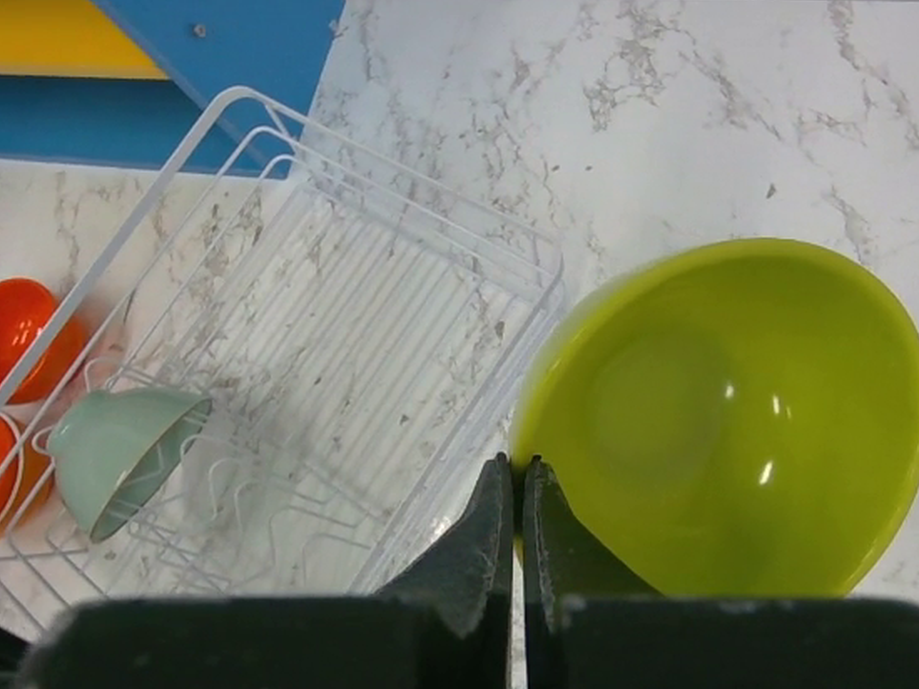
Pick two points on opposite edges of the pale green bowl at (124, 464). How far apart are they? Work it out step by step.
True size ≈ 8.1 cm
Opposite edges: (78, 400), (164, 482)
Size in the image = √((164 − 78)² + (482 − 400)²) = 119 px
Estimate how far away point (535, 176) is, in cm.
53.6
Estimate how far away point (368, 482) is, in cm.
49.7
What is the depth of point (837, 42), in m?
0.508
